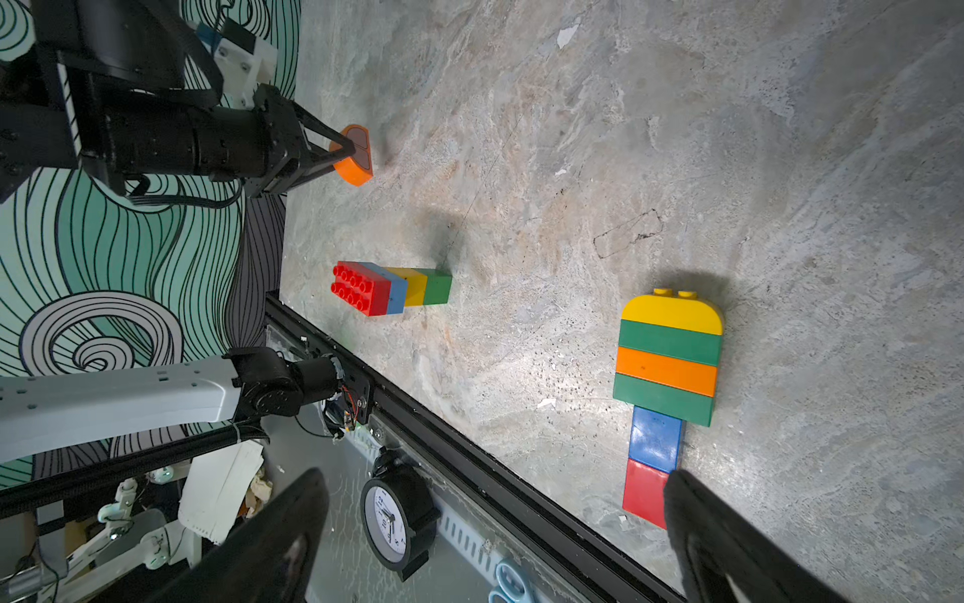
Determine how far the end effector tips are from the green brick at pixel x=671, y=342. Report lengths in mm.
188 mm
Determine how far the end effector tips are from the red lego brick at pixel x=363, y=287. Report lengths in mm.
247 mm
